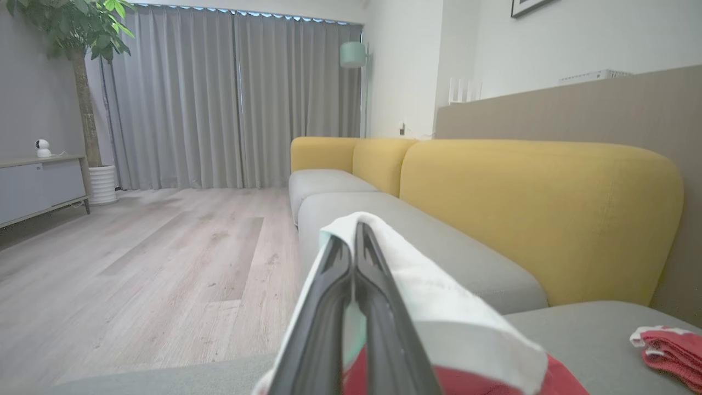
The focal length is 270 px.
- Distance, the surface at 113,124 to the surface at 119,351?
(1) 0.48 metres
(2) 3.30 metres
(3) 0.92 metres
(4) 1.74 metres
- 2
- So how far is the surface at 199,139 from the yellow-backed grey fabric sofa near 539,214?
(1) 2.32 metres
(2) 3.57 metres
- 2
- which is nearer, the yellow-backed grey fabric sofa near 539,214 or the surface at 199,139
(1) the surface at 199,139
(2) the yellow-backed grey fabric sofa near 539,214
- 2
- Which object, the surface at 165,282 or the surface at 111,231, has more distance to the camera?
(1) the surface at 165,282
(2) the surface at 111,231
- 2
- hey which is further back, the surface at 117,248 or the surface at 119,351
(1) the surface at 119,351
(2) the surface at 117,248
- 2
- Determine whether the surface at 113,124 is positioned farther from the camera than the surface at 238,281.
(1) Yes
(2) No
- 1
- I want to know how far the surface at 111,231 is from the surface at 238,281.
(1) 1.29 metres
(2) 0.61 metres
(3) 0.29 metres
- 1
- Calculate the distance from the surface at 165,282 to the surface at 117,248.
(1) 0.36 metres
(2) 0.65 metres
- 2
